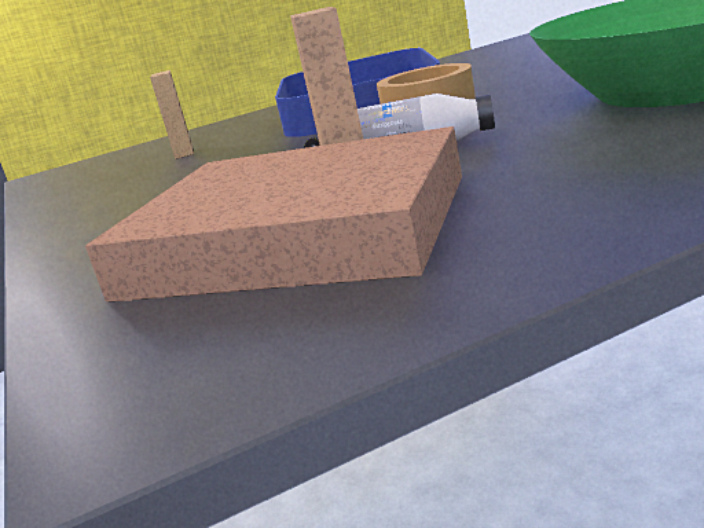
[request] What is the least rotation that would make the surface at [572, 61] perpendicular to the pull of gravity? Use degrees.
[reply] 53
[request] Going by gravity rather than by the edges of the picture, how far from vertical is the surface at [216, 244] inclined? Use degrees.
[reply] 0
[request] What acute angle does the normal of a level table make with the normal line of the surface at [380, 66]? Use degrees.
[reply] 90
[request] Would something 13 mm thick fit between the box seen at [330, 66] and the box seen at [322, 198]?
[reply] No
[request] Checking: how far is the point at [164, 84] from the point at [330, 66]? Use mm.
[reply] 343
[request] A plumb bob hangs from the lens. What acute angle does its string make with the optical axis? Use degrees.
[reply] 69
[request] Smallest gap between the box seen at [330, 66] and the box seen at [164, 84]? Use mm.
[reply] 296
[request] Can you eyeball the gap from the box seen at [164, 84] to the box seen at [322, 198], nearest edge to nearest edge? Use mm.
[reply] 271
